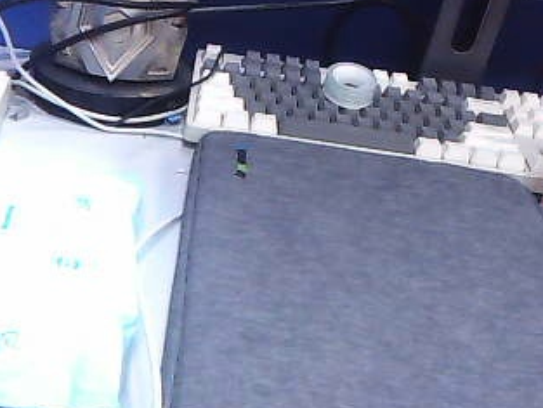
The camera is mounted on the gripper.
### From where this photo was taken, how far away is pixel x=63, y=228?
Roughly 17.3in

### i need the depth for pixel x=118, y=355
Roughly 14.6in

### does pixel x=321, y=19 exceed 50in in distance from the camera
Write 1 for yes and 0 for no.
0

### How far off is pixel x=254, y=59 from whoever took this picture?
Roughly 28.7in

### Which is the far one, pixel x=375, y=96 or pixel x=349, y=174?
Pixel x=375, y=96

